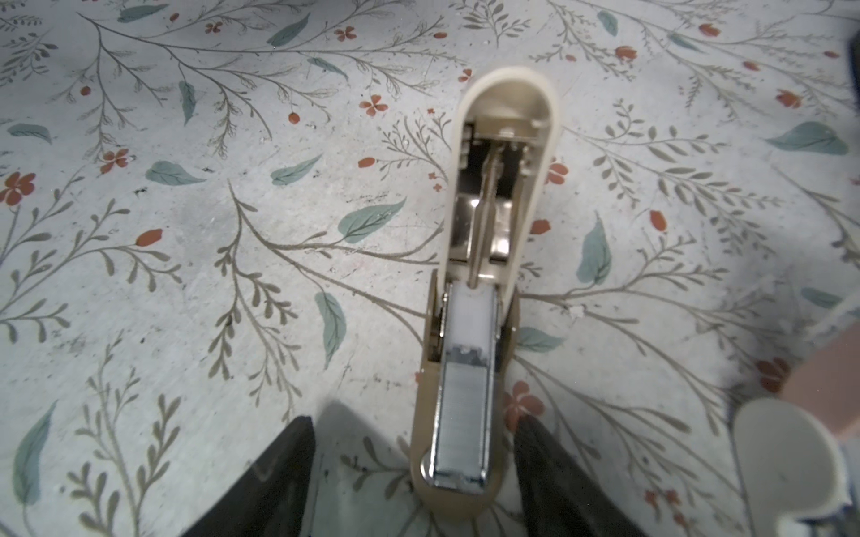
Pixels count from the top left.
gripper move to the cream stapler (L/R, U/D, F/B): Right by 2.2 centimetres, up by 8.3 centimetres, forward by 1.3 centimetres.
